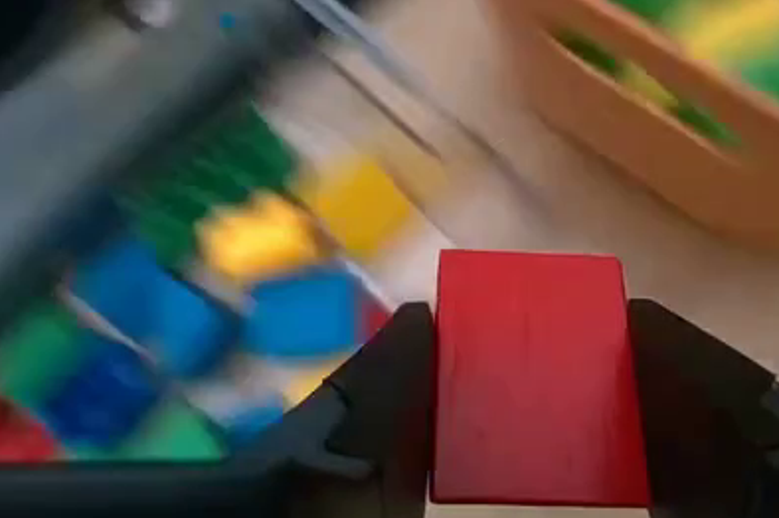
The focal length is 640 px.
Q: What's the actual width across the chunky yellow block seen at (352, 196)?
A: About 3.1 centimetres across.
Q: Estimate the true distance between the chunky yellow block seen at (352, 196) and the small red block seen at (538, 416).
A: Close to 17.1 centimetres.
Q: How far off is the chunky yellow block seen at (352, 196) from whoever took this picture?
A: Its depth is about 24.5 centimetres.
